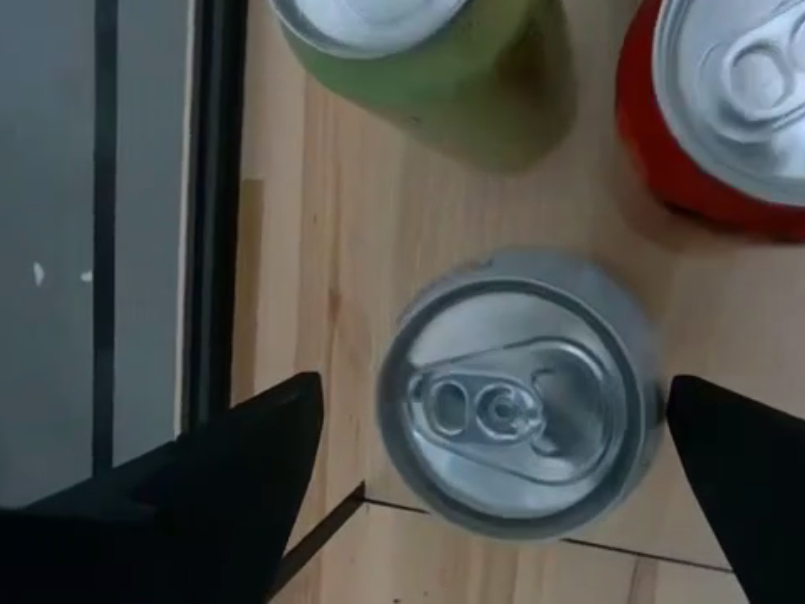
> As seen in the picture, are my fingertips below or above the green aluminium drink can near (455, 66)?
Below.
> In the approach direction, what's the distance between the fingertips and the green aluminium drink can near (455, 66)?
0.029 m.
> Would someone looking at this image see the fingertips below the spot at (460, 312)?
Yes.
